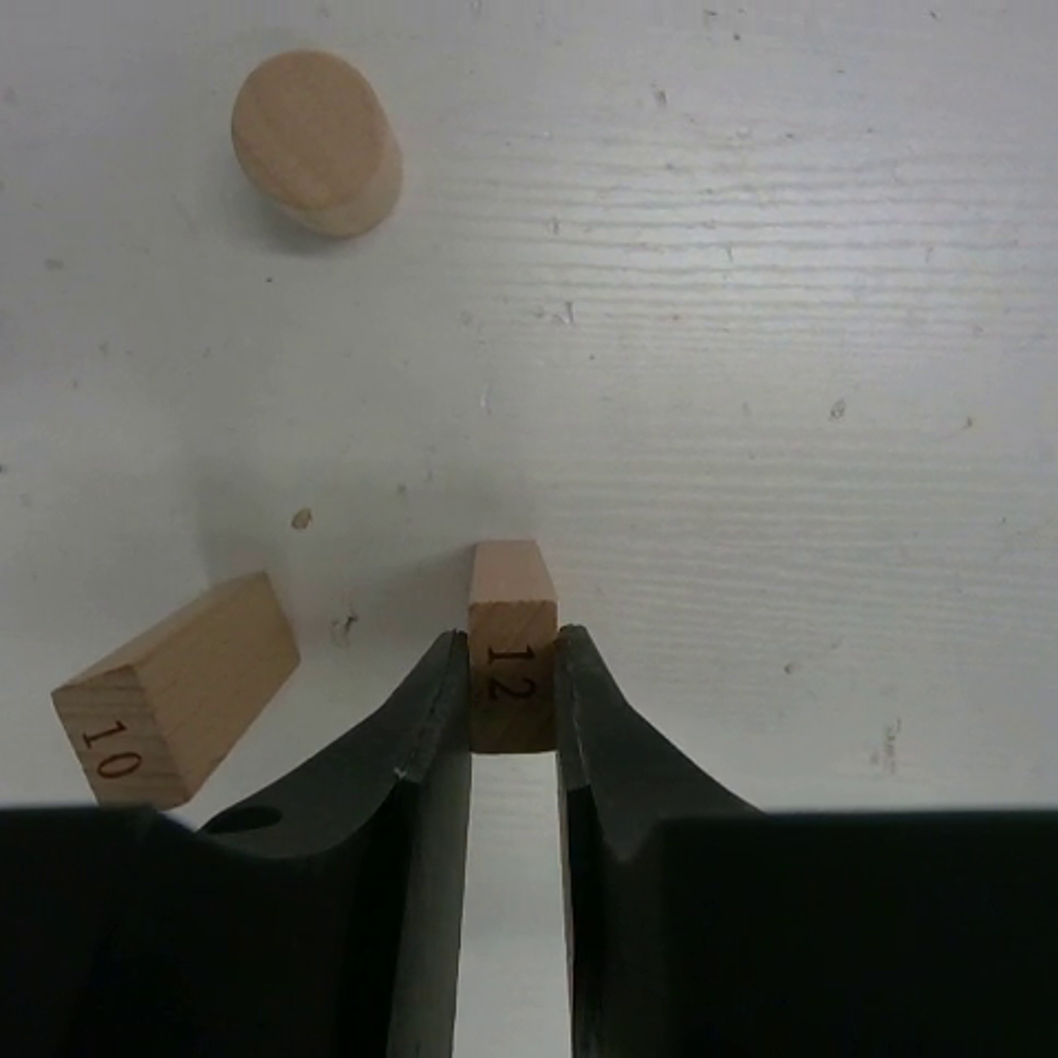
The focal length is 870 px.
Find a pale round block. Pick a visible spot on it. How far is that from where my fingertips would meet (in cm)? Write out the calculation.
Where the fingertips would meet: pixel (518, 648), depth ≈ 14.9 cm
Pale round block: pixel (316, 144), depth ≈ 16.5 cm
Forward = object depth − fingertip depth = 16.5 − 14.9 = 1.6 cm
Right of the fingertips ≈ -3.9 cm
Down from the fingertips ≈ -9.4 cm
Distance = √(forward² + right² + down²) = √(1.6² + (-3.9)² + (-9.4)²) = 10.3 cm
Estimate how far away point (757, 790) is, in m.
0.221
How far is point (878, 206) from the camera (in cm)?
19.9
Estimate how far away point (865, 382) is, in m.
0.206
